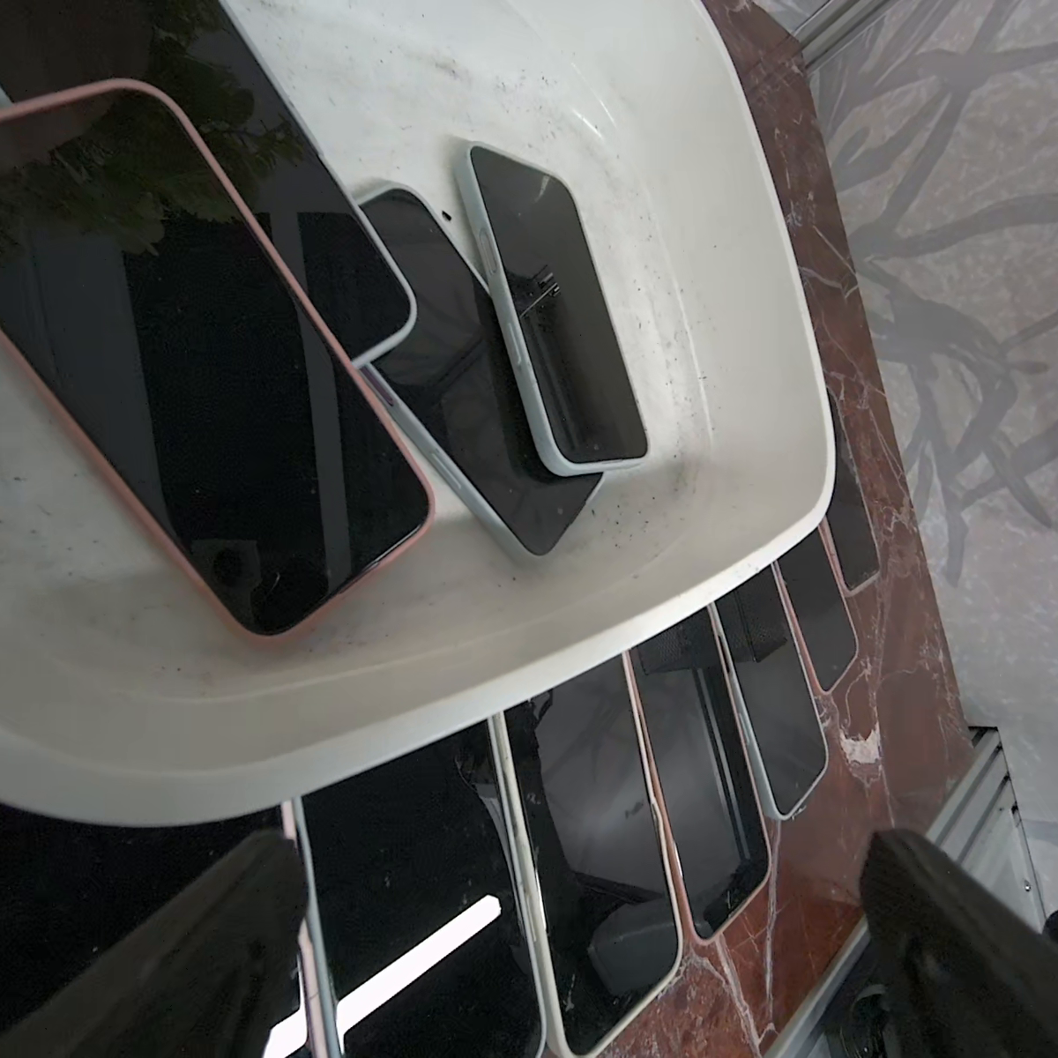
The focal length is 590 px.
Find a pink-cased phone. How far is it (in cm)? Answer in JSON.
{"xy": [111, 85], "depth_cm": 16.7}
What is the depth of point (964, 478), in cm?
62.2
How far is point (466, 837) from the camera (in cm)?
21.3
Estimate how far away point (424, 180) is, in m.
0.264
